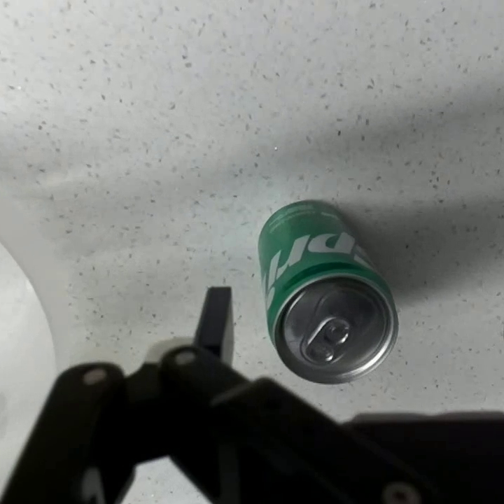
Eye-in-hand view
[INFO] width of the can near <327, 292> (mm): 52
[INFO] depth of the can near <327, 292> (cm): 21.3
